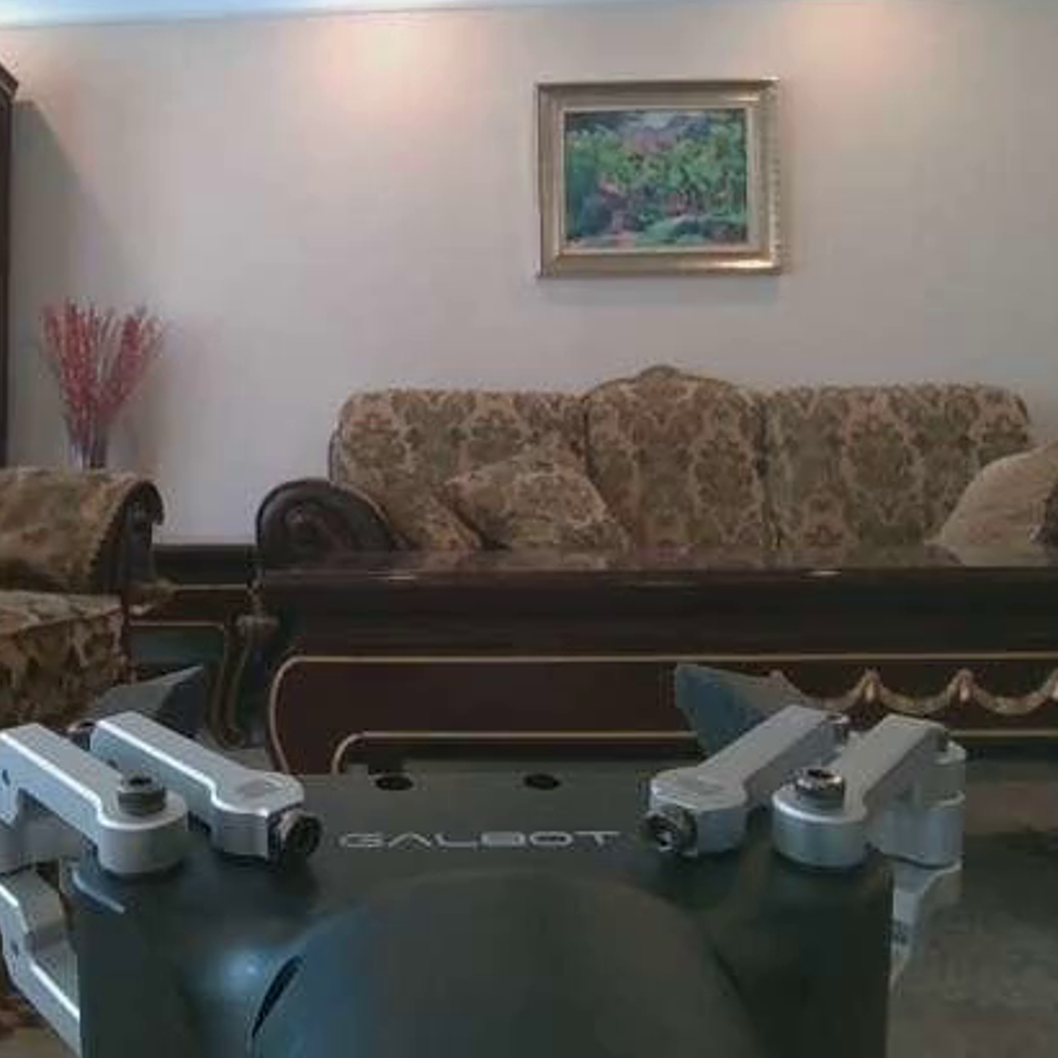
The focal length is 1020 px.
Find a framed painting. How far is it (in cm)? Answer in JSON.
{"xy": [655, 171], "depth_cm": 333.2}
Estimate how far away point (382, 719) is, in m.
1.236
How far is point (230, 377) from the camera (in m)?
3.375
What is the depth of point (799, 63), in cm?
334.0
